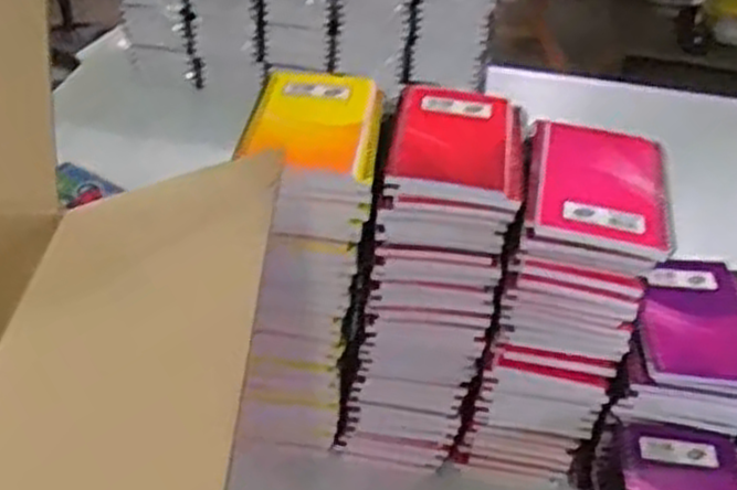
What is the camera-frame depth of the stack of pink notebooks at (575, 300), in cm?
68.9
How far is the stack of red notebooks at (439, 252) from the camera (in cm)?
70.8
